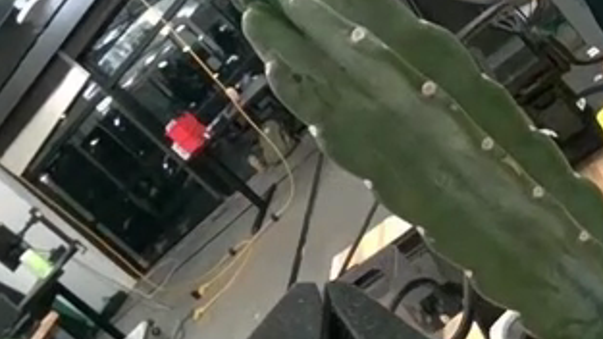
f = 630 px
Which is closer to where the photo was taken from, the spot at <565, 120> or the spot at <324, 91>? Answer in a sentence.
The spot at <324, 91> is closer.
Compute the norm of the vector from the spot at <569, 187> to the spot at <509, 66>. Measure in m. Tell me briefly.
Best guess: 0.414 m.
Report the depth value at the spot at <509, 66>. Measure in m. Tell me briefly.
0.647 m from the camera.
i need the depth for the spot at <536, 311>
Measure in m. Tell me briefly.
0.275 m, roughly.
